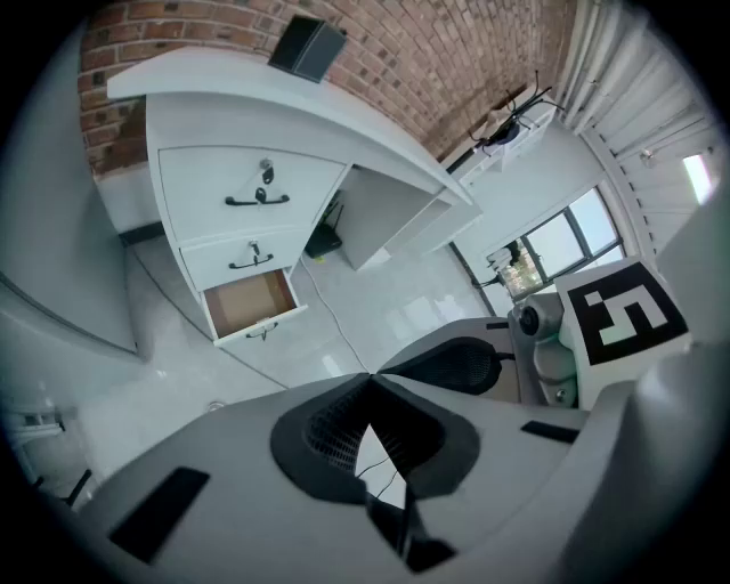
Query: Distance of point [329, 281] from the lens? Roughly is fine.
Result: 95 centimetres
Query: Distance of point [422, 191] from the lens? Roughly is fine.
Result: 69 centimetres
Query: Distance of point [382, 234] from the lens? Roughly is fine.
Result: 89 centimetres
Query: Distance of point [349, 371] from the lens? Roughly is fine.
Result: 78 centimetres
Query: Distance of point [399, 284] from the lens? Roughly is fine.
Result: 134 centimetres
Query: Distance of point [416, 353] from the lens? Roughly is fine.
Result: 13 centimetres
